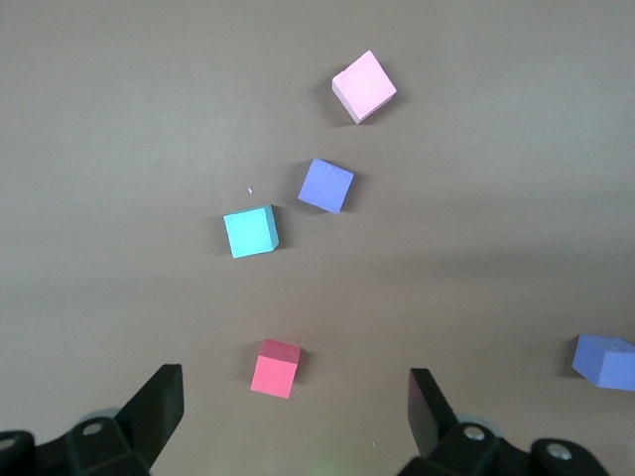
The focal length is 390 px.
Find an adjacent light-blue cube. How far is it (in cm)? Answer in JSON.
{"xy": [327, 182], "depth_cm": 52.3}
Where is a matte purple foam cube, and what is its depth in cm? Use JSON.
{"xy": [362, 86], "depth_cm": 49.7}
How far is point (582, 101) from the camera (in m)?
0.554
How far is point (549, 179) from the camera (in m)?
0.576
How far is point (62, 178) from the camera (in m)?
0.587
